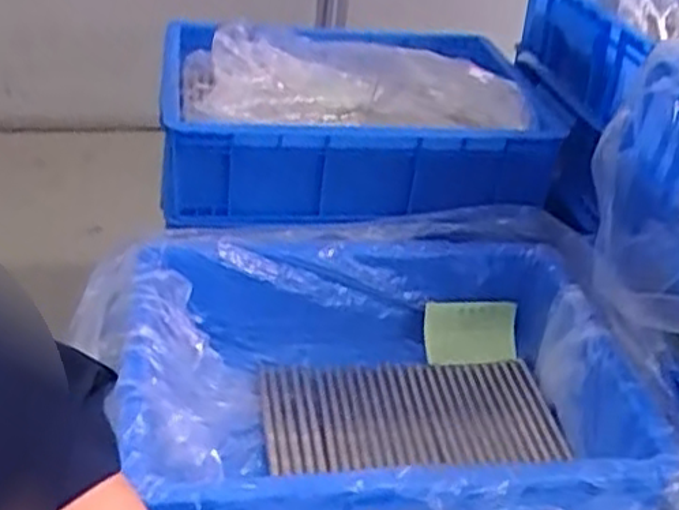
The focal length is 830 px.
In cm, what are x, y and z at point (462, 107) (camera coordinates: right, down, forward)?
(12.9, -15.5, 87.4)

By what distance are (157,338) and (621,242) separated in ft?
1.361

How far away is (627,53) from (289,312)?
420 mm

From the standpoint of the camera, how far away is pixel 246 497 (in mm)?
565

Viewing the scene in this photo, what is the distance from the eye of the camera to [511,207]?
85.4cm

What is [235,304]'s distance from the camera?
799 millimetres

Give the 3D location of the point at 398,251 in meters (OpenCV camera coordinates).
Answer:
(0.058, -0.003, 0.808)

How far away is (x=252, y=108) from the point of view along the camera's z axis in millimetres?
806

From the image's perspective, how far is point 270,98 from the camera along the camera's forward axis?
81.3 centimetres

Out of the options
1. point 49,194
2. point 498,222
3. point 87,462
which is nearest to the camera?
point 87,462

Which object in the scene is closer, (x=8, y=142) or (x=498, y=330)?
(x=498, y=330)

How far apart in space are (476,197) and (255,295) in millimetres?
246

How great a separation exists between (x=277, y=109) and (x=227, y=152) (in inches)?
2.56

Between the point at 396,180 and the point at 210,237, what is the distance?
0.189 m

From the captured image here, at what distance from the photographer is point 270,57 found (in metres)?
0.934

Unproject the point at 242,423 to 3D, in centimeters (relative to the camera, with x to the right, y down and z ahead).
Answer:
(-8.5, 14.7, 72.9)

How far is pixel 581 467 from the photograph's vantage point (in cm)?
59.0

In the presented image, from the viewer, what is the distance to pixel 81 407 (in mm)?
353

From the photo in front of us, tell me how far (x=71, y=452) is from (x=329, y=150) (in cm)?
50.2

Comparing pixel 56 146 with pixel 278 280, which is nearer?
pixel 278 280

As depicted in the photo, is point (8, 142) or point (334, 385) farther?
point (8, 142)

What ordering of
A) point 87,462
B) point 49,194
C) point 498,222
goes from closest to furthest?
point 87,462 < point 498,222 < point 49,194

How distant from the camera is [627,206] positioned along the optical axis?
721mm
